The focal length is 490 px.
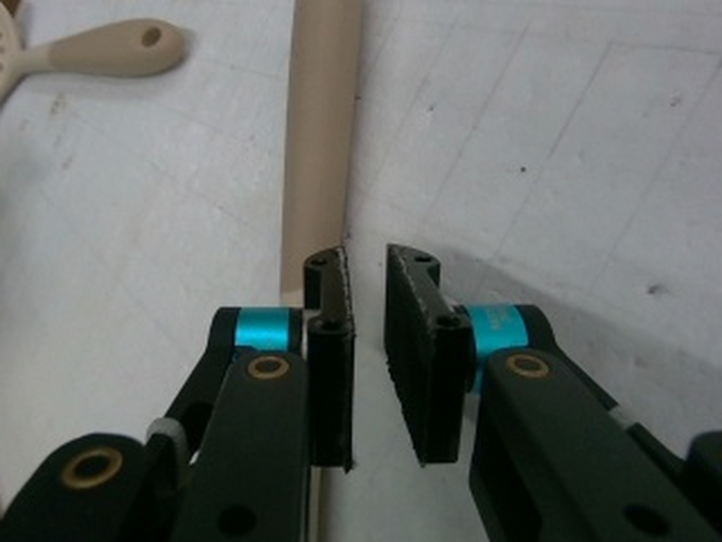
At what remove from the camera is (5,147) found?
310 millimetres

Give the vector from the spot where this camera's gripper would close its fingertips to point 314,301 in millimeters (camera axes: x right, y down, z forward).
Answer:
(-8, -2, -16)

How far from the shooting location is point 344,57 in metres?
0.128

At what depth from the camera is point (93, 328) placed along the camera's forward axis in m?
0.191

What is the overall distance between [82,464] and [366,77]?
0.116 metres

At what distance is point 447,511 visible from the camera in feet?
0.319

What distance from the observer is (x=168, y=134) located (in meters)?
0.190

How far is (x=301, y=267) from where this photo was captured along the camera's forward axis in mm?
112

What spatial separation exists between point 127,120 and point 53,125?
91mm

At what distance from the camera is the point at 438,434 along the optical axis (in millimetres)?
76

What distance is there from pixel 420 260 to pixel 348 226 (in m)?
0.028

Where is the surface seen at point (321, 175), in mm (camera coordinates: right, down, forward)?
(-10, -24, 125)

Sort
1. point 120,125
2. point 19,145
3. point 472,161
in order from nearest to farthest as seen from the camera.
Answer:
point 472,161 < point 120,125 < point 19,145

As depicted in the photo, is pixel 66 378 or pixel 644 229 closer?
pixel 644 229

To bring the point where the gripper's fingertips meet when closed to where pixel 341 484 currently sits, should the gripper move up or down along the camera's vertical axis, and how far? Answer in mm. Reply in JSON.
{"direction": "down", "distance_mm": 41}

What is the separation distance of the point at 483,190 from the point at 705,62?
42 millimetres

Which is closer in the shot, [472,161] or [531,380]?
[531,380]

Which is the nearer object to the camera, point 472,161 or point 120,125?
point 472,161

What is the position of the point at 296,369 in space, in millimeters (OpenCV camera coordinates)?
(-9, 14, 67)

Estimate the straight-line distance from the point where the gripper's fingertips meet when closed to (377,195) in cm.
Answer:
3.0

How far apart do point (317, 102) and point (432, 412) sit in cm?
8.5

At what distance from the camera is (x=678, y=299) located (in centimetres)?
8.5

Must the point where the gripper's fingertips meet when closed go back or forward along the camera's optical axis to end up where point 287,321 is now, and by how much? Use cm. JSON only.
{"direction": "back", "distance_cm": 2.6}

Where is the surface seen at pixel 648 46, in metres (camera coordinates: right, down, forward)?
(0.054, -0.042, 0.096)

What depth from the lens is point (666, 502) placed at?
48mm

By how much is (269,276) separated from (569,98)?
0.086 m

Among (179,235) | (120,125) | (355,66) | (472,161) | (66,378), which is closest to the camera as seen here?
(472,161)
